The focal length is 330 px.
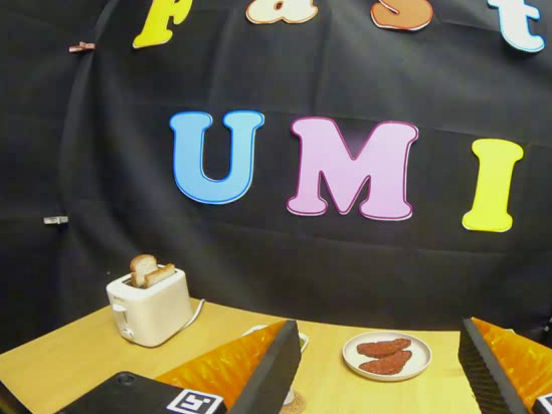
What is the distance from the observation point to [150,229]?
3.549 ft

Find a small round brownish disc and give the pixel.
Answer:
[292,405]

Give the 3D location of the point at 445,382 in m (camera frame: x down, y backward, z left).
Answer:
(0.427, -0.522, -0.308)

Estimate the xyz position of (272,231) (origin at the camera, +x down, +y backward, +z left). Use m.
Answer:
(0.081, -0.957, 0.011)

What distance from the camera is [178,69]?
3.296 feet

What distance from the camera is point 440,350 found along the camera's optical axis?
64.7 centimetres

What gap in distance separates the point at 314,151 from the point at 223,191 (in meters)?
0.304

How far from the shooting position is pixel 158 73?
40.51 inches

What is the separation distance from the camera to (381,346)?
662mm

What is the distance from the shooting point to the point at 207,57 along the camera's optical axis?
3.188ft

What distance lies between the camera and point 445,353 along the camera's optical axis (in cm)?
63.0

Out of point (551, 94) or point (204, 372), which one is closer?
point (204, 372)

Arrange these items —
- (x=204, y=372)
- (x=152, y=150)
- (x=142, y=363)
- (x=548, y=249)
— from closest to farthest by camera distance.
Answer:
(x=204, y=372)
(x=142, y=363)
(x=548, y=249)
(x=152, y=150)

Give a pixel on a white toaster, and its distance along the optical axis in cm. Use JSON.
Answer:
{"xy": [149, 305], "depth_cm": 69.1}

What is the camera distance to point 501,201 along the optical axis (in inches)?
30.29

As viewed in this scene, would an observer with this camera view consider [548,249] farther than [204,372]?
Yes

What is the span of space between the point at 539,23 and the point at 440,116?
568 mm

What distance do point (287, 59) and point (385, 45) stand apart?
297 millimetres

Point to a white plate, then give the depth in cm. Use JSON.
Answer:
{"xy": [386, 356], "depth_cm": 63.0}

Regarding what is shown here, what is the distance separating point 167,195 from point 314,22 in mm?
769
